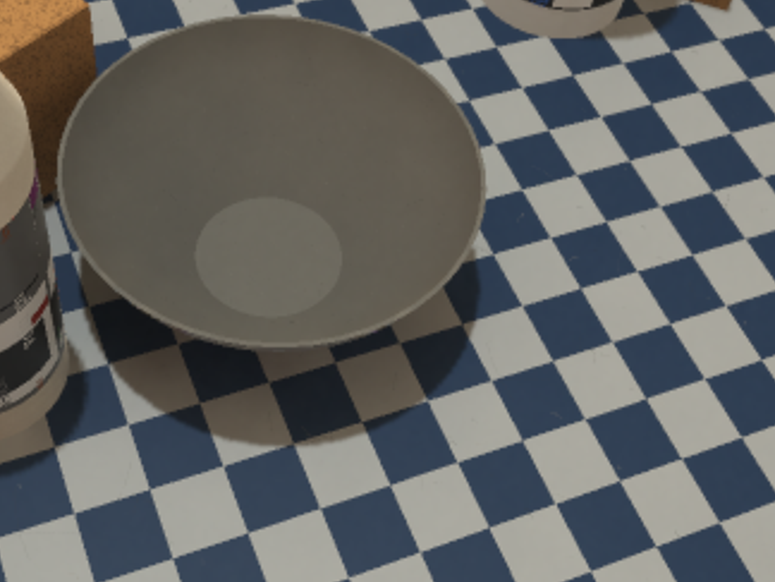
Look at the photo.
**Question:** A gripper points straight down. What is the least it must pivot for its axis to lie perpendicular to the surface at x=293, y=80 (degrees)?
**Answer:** approx. 52 deg

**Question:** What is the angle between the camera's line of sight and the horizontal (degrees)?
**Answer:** approx. 55 deg

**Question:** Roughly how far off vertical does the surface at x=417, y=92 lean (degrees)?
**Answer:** approx. 27 deg

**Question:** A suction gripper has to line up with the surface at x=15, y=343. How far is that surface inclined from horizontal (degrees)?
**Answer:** approx. 90 deg

